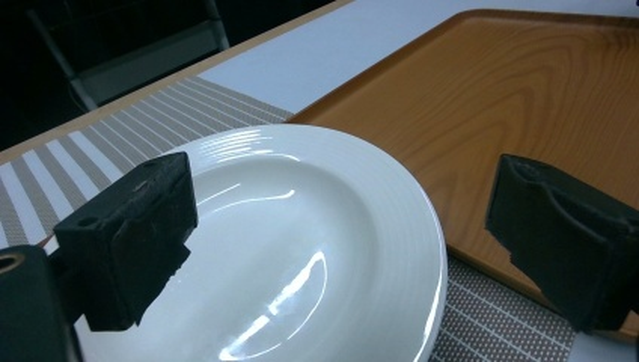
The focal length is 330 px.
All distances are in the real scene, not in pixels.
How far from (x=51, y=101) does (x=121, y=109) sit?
1.392 metres

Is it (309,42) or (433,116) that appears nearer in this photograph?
(433,116)

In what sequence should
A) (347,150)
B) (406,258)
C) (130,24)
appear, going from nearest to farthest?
(406,258), (347,150), (130,24)

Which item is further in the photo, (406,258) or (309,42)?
(309,42)

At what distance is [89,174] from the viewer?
29.1cm

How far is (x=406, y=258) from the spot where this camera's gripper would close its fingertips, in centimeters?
6.7

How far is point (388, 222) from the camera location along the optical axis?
166 millimetres

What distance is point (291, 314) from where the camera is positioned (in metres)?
0.159

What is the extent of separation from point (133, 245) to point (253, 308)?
0.111 m

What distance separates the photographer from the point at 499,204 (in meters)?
0.086

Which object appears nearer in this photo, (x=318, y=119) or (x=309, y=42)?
(x=318, y=119)

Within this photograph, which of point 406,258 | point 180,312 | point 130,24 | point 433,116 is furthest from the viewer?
point 130,24

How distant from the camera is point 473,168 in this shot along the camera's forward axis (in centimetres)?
22.0

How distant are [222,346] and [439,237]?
0.113 meters

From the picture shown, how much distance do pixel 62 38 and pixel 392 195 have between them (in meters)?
1.863

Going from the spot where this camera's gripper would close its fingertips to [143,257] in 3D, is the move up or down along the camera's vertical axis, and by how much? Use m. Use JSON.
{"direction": "down", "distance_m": 0.021}

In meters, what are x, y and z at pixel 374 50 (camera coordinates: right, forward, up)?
(0.070, 0.418, 0.167)

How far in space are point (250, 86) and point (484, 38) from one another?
28.3cm

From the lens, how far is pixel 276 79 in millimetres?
393

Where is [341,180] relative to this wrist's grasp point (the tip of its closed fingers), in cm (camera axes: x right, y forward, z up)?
(0.8, 9.1, -0.4)

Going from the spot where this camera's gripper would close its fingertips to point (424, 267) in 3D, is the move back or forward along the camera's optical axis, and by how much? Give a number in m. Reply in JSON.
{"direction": "forward", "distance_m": 0.034}

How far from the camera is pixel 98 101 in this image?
154.4 cm

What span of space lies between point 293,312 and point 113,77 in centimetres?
181.2

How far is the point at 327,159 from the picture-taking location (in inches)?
8.30

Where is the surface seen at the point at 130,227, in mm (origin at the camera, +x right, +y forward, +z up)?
(-38, 66, -9)

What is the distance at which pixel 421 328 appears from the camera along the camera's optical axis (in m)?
0.124

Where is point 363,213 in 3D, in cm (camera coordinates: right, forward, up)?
(2.4, 18.0, -1.8)
